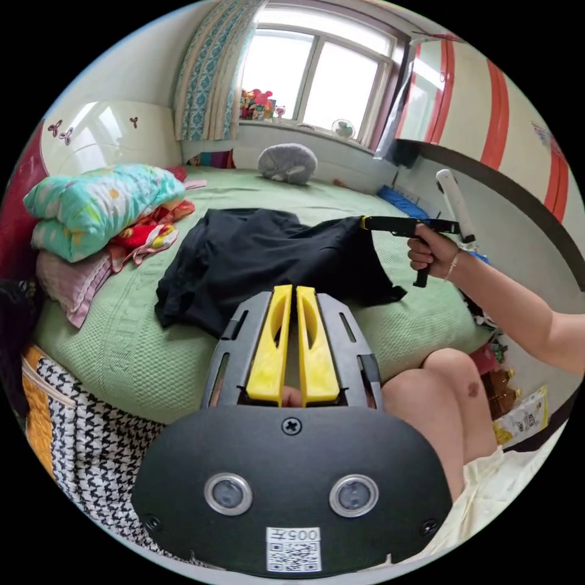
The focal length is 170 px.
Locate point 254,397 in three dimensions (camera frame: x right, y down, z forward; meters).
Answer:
(-0.017, 0.041, 0.062)

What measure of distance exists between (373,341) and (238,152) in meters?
1.756

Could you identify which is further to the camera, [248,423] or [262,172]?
[262,172]

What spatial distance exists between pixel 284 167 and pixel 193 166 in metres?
0.908

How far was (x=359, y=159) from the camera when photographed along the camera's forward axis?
135.6 centimetres

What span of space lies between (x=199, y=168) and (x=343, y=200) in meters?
1.257

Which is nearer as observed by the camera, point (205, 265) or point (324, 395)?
point (324, 395)

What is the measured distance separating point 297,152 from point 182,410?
1408 mm

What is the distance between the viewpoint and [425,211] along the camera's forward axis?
50.19 inches

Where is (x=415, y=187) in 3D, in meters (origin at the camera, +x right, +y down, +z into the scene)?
(1.291, -1.171, 1.319)

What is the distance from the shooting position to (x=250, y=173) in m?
1.168

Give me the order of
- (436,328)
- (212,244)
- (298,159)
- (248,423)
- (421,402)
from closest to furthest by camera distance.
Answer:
(248,423), (421,402), (212,244), (436,328), (298,159)

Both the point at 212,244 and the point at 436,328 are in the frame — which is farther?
the point at 436,328

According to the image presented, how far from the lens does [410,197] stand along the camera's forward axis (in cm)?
141.2

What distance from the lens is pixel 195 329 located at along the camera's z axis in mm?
254

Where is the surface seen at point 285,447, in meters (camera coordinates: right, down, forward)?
(-0.003, 0.047, 0.041)

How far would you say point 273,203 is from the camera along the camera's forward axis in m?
0.676

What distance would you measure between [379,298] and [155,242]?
23.17 inches

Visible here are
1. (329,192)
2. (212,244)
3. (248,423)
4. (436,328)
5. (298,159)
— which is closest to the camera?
(248,423)

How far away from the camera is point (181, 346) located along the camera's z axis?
23.0cm

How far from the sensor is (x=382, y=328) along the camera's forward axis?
0.335m

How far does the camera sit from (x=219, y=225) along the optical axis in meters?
0.374

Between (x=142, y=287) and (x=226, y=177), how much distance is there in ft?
3.618
